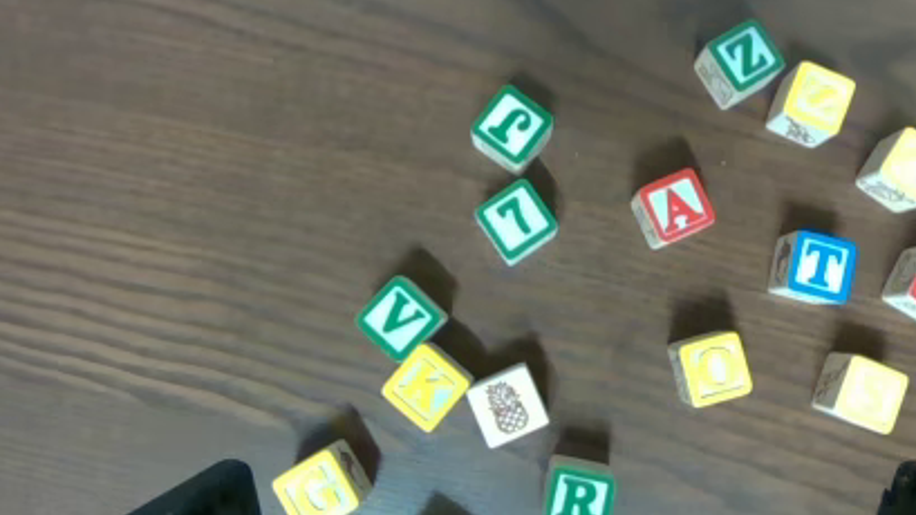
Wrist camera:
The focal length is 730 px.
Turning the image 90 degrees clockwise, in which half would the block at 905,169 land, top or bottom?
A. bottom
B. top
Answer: A. bottom
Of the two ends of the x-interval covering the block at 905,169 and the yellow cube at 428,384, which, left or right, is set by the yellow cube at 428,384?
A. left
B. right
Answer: A. left
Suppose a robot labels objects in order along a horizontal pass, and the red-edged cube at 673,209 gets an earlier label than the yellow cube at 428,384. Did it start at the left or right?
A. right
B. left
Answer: A. right
